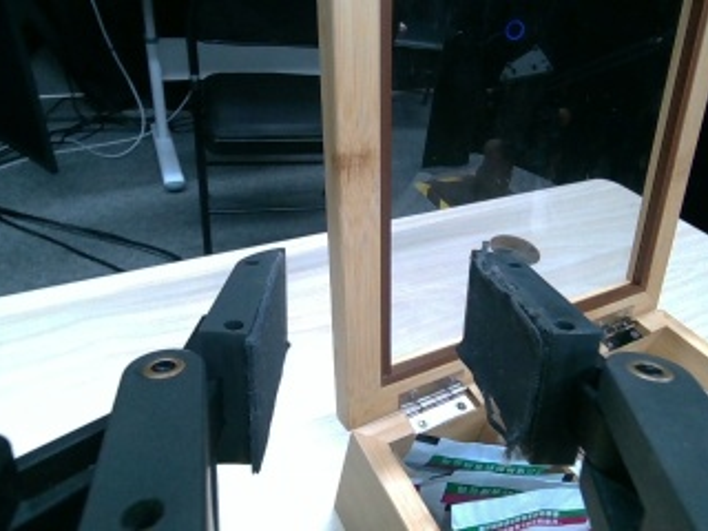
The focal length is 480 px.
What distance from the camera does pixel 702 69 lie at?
0.257 meters

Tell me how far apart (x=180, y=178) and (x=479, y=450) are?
5.222 feet

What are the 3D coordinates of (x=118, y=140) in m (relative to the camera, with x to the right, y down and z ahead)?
(-0.910, -0.483, 1.818)

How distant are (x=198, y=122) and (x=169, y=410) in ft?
3.804

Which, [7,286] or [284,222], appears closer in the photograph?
[7,286]

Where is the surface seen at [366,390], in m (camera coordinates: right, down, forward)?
(0.005, 0.056, 0.214)

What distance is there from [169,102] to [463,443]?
198.4cm

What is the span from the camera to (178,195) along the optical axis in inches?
62.35

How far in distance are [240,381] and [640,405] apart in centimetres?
5.6

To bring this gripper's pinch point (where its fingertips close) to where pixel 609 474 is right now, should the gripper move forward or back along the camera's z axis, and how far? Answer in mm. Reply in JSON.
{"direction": "back", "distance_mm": 44}

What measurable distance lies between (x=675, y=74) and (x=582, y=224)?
0.295ft

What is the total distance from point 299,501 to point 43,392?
0.563ft

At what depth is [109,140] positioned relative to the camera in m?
1.811

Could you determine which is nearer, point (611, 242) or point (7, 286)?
point (611, 242)

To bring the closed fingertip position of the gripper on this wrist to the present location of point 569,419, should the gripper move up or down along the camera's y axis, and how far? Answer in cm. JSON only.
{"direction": "down", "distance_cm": 1.7}

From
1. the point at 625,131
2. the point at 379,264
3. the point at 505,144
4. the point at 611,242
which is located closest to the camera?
the point at 379,264

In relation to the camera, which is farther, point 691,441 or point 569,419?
point 569,419

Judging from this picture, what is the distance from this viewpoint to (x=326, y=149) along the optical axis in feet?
0.581

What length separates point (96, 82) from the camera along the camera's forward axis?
181.6 centimetres

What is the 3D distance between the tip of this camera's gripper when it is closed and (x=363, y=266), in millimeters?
79

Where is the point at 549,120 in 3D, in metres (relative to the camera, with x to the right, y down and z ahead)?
(0.093, -0.069, 0.231)

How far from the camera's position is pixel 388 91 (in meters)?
0.173

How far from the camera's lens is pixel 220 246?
4.658ft

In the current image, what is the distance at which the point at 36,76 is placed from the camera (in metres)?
1.795

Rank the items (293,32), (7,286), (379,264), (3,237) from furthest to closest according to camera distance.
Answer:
(3,237) > (7,286) > (293,32) > (379,264)

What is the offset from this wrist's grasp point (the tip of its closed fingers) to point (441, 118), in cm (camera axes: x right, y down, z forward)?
(3.0, -6.7, 8.3)

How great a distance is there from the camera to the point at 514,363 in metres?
0.086
